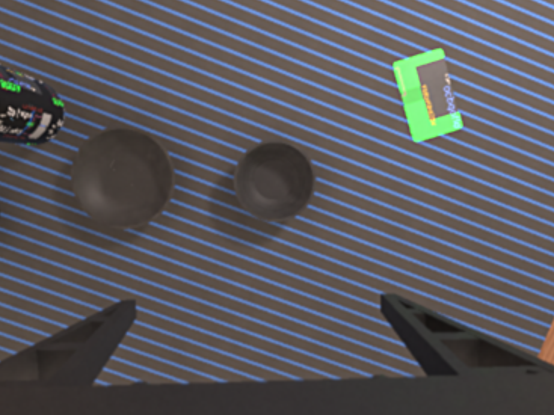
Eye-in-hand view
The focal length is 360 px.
Q1. how do i move the hand so it points straight at the bowl at <123, 177>, left/right and up/down
I need it in m.
A1. left by 0.139 metres and up by 0.026 metres

Q2. what sideways move puts the gripper in line with the bowl at <275, 180>? I need it in m.
A2. right by 0.020 metres

Q3. what depth is the card at <427, 95> at
I need it in m.
A3. roughly 0.379 metres

Q4. fingertips to the surface at <444, 76>, full move in tool frame pls
I need it in m.
A4. right by 0.199 metres, up by 0.132 metres and forward by 0.269 metres

Q5. Could you estimate how far the surface at <210, 64> is from the camera? I need it in m.
A5. roughly 0.370 metres

